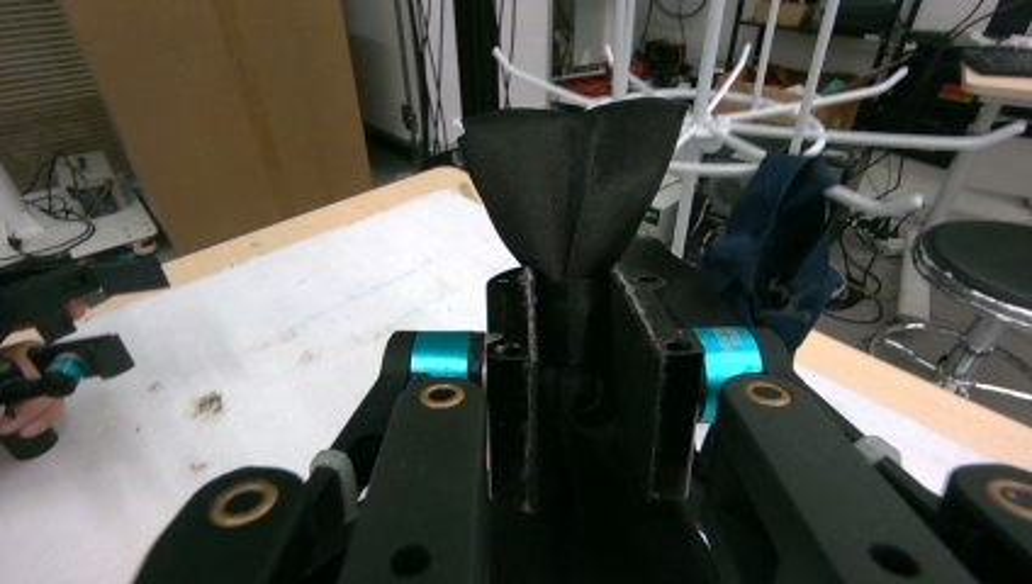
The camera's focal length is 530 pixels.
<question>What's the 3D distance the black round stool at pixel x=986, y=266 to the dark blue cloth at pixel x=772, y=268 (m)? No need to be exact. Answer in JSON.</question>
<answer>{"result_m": 0.99}</answer>
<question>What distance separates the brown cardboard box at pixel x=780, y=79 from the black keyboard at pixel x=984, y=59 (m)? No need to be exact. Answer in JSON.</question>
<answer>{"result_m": 1.49}</answer>
